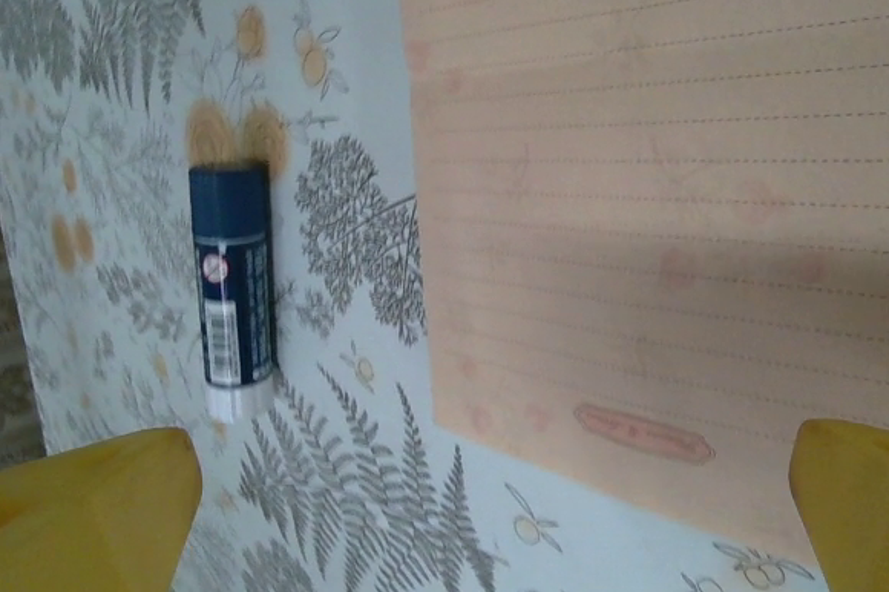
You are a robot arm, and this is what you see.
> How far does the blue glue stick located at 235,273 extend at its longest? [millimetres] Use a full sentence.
Taking its longest dimension, the blue glue stick located at 235,273 measures about 84 millimetres.
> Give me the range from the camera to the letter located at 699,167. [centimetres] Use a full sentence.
Seen from the camera, the letter located at 699,167 lies at a depth of 12.2 centimetres.
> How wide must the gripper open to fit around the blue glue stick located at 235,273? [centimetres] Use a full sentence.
The span of the blue glue stick located at 235,273 from edge to edge is 2.5 centimetres.
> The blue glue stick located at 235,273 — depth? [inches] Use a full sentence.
The depth of the blue glue stick located at 235,273 is 8.4 inches.
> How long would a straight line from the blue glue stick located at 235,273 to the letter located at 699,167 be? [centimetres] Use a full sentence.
The distance of the blue glue stick located at 235,273 from the letter located at 699,167 is about 16.4 centimetres.
